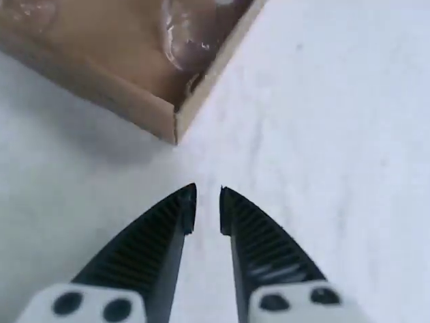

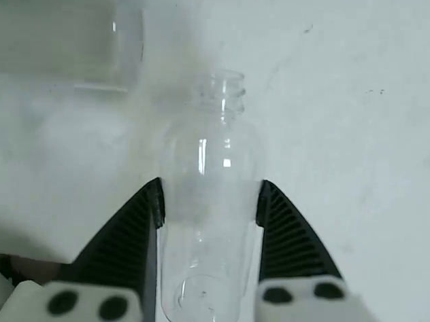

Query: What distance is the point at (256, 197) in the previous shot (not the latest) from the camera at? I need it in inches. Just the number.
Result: 8.1
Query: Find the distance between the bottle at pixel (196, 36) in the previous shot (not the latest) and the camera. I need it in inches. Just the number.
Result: 9.1
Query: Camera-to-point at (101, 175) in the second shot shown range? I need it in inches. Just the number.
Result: 6.9
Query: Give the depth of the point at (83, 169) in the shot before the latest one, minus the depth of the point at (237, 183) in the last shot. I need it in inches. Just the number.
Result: 1.4
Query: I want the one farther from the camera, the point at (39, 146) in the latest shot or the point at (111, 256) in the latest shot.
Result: point at (39, 146) in the latest shot
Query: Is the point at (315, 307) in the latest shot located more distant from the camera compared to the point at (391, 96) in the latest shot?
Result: No.
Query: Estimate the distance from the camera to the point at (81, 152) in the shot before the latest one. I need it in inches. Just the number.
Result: 7.8
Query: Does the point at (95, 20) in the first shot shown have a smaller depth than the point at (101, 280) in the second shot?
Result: No.
